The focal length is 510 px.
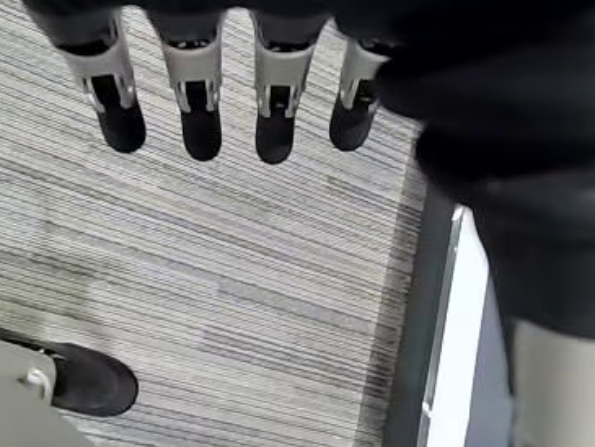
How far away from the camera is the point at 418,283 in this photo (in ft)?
2.265

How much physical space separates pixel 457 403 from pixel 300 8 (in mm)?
545

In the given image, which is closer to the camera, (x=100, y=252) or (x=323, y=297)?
(x=100, y=252)

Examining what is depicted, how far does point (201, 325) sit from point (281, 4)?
21.72 inches

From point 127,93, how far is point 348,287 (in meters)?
0.566

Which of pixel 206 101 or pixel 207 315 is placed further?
pixel 207 315

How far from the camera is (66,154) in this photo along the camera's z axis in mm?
577

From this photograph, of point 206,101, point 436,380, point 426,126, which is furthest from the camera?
point 436,380

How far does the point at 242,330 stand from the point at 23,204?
11.31 inches

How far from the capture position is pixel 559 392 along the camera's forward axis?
0.211 feet

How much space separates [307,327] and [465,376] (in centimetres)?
20.1

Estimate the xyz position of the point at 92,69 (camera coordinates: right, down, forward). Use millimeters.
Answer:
(-53, -40, 133)

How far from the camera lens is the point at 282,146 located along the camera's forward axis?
0.188m

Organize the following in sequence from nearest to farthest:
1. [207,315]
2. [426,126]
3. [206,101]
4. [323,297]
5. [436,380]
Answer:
[426,126]
[206,101]
[436,380]
[207,315]
[323,297]

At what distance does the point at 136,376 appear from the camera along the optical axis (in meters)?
0.564

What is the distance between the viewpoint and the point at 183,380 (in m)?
0.584

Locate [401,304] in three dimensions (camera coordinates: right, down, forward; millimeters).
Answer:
(148, 115, 719)

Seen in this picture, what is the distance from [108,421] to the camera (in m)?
0.545

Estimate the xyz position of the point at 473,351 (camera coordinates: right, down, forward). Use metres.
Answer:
(0.197, 0.144, 0.568)

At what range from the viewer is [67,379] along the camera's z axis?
50.9 centimetres

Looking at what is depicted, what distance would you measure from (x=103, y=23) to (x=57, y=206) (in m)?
0.512

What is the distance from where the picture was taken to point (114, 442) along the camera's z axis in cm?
54.3

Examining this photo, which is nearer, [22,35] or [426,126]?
[426,126]
